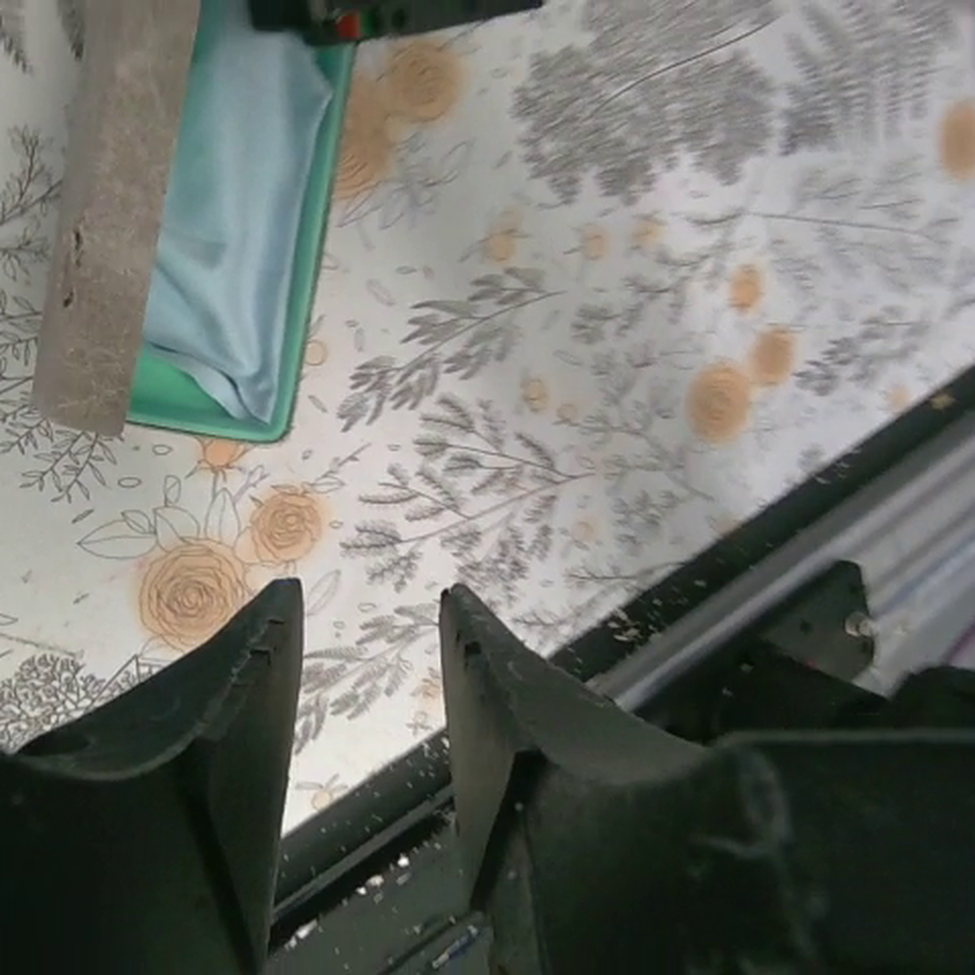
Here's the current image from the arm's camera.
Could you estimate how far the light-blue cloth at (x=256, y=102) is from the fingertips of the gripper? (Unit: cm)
about 19.0 centimeters
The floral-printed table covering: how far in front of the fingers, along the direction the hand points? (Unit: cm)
about 22.9 centimeters
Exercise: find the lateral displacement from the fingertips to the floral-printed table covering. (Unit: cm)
right: 12.4 centimeters
